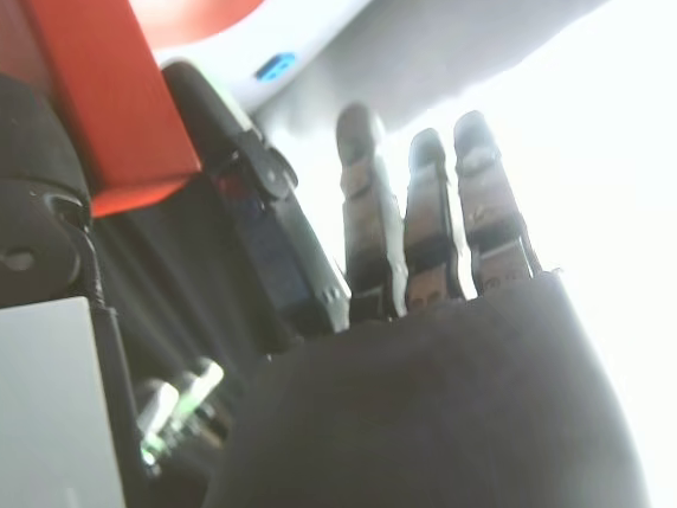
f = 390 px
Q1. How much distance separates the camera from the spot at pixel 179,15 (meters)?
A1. 0.228

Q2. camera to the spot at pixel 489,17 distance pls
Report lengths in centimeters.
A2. 33.0

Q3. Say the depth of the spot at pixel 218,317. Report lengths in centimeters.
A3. 79.9

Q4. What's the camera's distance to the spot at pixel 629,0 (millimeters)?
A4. 280

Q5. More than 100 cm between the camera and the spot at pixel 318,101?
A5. no

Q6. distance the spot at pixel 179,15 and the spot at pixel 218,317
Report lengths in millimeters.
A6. 648

